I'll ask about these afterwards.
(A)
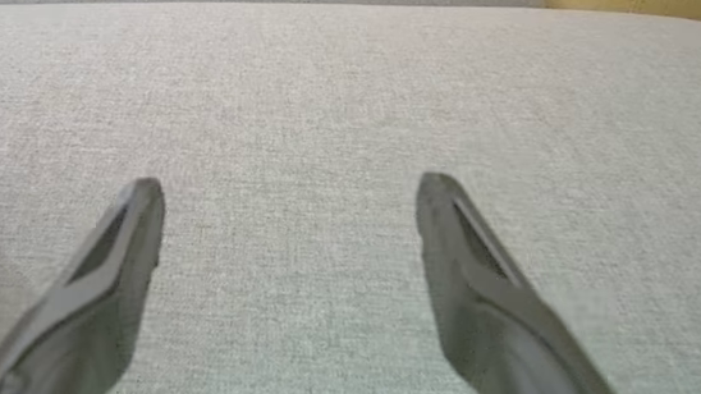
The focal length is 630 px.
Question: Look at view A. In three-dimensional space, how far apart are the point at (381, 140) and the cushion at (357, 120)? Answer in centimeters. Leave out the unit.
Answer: 1.6

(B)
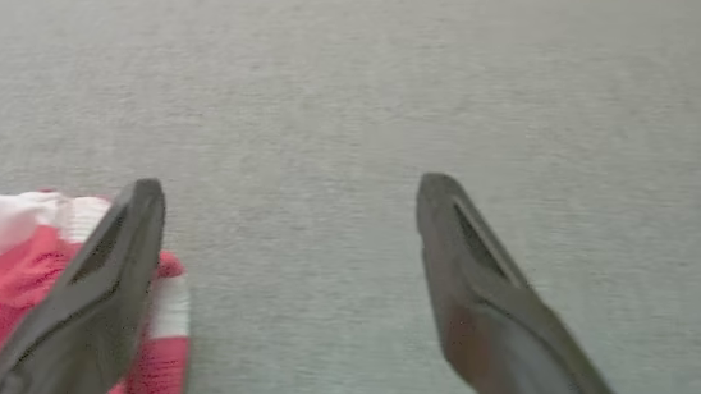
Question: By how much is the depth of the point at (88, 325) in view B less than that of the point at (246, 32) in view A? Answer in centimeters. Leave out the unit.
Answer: 25.9

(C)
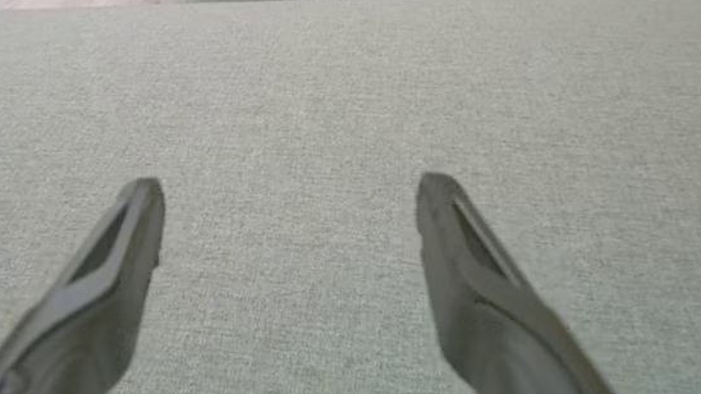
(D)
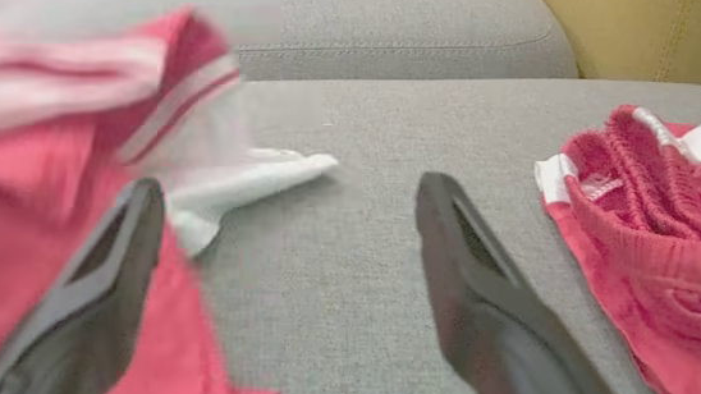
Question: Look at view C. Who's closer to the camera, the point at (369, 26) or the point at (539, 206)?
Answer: point at (539, 206)

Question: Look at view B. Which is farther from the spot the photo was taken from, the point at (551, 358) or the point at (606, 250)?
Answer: point at (606, 250)

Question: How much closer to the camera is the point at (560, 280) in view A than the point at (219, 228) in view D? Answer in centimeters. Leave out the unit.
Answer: 7.1

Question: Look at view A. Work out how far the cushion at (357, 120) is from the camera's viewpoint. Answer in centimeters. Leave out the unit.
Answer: 26.6

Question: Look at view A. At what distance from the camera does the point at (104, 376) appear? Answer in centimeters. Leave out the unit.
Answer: 8.1

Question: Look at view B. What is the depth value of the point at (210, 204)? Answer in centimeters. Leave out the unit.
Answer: 23.9

